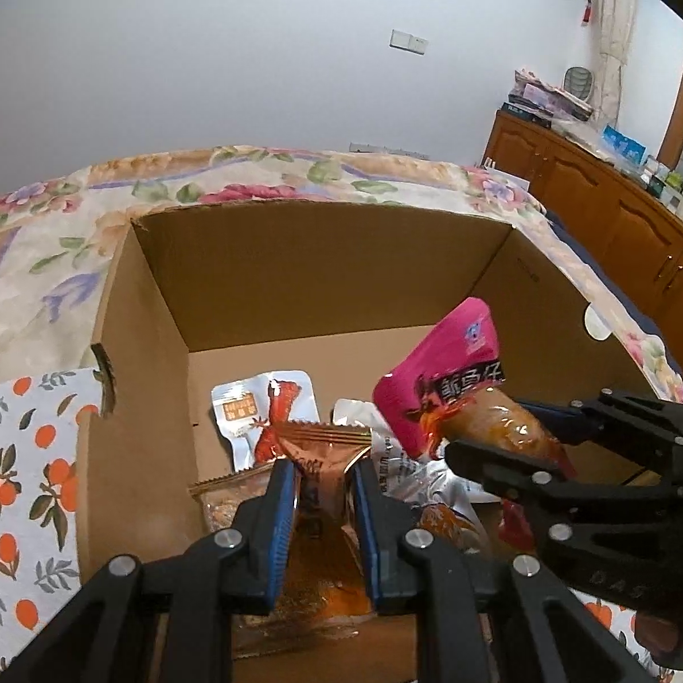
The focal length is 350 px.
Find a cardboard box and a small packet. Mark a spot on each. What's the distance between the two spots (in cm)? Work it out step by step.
Cardboard box: pixel (215, 293), depth ~ 23.6 cm
Small packet: pixel (247, 407), depth ~ 23.0 cm
Gap across the image ~ 8.4 cm
Depth gap = 23.6 - 23.0 = 0.6 cm
Distance = sqrt(gap across the image**2 + depth gap**2) = sqrt(8.4**2 + 0.6**2) = 8.4 cm
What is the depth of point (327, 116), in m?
1.215
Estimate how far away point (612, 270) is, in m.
0.984
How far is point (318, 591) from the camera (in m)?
0.156
